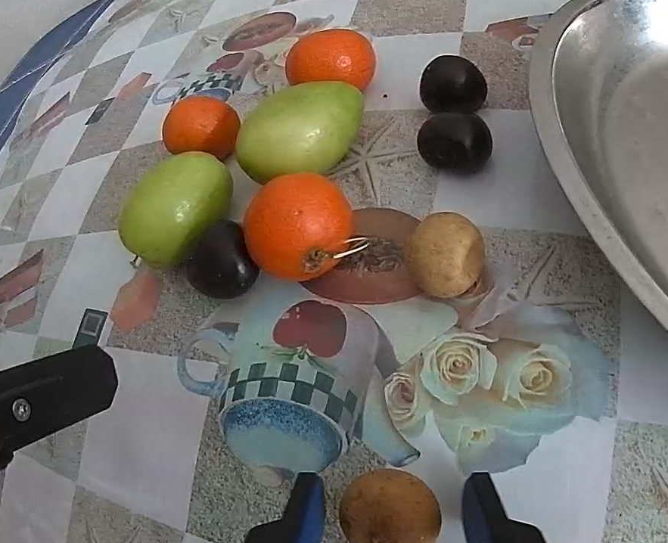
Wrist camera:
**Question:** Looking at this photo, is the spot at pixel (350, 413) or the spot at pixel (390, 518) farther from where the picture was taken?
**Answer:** the spot at pixel (350, 413)

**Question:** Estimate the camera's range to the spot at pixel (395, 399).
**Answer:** 13.6 cm

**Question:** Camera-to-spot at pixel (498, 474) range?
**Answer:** 11.5 cm

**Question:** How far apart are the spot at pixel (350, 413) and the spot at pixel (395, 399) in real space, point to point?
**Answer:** 1.5 cm

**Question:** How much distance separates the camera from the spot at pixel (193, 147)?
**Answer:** 20.0 cm

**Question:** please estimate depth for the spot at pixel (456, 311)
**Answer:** 14.3 cm

